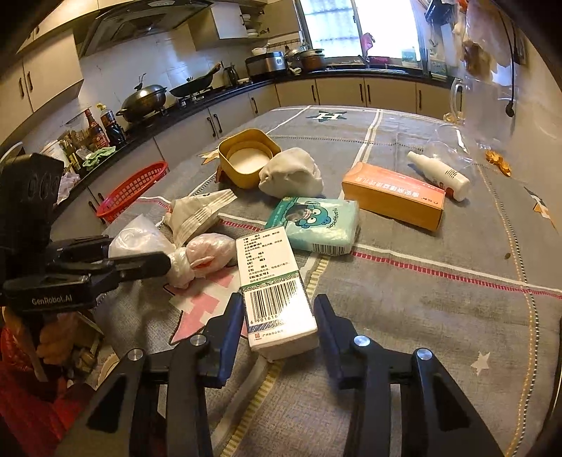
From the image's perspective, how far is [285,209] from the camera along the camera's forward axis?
0.622 feet

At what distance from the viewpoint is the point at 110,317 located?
160 millimetres

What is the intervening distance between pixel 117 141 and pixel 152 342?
45.77 inches

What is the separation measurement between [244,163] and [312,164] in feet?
0.306

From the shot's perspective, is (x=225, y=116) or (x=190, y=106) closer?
(x=190, y=106)

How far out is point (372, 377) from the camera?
0.184 ft

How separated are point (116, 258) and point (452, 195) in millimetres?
325

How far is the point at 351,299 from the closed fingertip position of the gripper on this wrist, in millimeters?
50

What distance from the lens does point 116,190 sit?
1.444ft

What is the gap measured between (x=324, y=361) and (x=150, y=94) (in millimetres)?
1364

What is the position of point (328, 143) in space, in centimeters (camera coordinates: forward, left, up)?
(32.7, -8.5, 16.6)

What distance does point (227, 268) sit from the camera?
179 mm

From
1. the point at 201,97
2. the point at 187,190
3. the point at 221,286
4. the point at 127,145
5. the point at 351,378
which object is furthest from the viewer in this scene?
the point at 201,97

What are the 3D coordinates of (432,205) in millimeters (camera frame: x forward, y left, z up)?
(147, -133, 32)

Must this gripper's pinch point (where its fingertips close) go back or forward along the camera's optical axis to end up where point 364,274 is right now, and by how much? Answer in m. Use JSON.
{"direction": "forward", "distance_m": 0.022}

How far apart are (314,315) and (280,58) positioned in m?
1.931

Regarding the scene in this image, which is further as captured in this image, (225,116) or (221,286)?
(225,116)

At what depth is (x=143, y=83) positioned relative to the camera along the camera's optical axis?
996 millimetres

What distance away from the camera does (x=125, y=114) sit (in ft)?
2.737

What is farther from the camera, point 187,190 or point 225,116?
point 225,116

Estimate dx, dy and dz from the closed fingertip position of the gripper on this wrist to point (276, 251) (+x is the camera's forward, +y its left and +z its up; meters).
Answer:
(0.002, 0.002, 0.032)

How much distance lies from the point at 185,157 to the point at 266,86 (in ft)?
3.000

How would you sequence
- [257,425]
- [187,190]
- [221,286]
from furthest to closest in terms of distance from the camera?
[187,190] > [221,286] > [257,425]

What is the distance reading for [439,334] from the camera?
0.332 ft

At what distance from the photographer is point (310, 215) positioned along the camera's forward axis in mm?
181

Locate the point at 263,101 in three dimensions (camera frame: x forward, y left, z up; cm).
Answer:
(137.6, 10.0, 106.6)

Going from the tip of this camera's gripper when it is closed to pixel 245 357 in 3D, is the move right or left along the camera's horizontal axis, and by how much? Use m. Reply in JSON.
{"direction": "left", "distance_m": 0.022}
